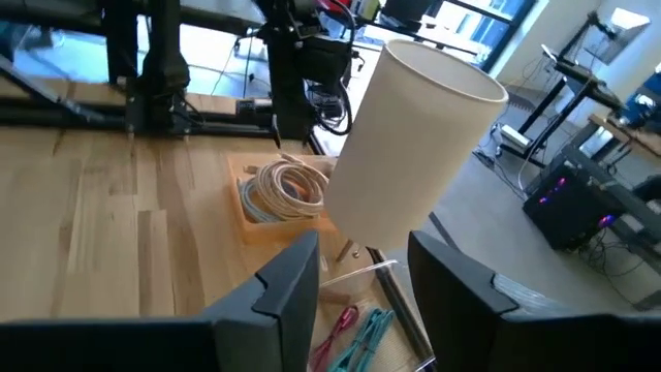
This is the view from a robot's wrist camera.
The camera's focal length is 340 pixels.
From the lens, pixel (85, 303) is about 45.1 centimeters away.
Pixel (556, 277) has a depth from the camera of 231.8 centimeters.
Along the camera's viewing axis, pixel (174, 91) is 69.0 centimeters out.
Measured from the camera, pixel (59, 124) is 64.9 centimeters away.
Pixel (59, 124) and pixel (126, 48) sit about 41.0 centimeters from each other.
When pixel (499, 181) and pixel (126, 48) are compared by camera distance, the farther is pixel (499, 181).
A straight line from pixel (556, 277) to pixel (174, 91) would be 261.9 centimeters long.
The distance from pixel (499, 181) to pixel (618, 181) is 87.4 centimeters.
